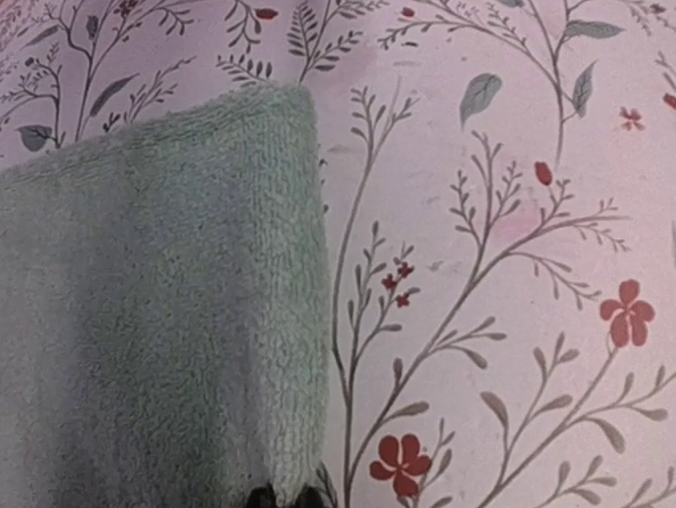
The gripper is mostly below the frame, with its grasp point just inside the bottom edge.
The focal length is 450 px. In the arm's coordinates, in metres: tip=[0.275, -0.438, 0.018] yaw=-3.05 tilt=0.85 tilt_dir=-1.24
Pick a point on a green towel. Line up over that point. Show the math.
Green towel: at (96, 338)
Going straight down, the gripper lands at: (299, 498)
Offset right in the image ~ -0.063 m
Offset up in the image ~ 0.045 m
Image right, in the arm's axes = (cos(yaw), sin(yaw)) = (cos(-3.05), sin(-3.05)) = (-0.996, -0.091)
Image up, in the arm's axes = (-sin(yaw), cos(yaw)) = (0.091, -0.996)
Move = offset right * image right + offset up * image up = -0.063 * (-0.996, -0.091) + 0.045 * (0.091, -0.996) = (0.067, -0.039) m
Target = tip + move = (0.275, -0.438) + (0.067, -0.039) = (0.342, -0.477) m
Distance to move = sqrt(0.067**2 + (-0.039)**2) = 0.078 m
Lined up to begin with (within 0.02 m)? 0.078 >= 0.02, so no
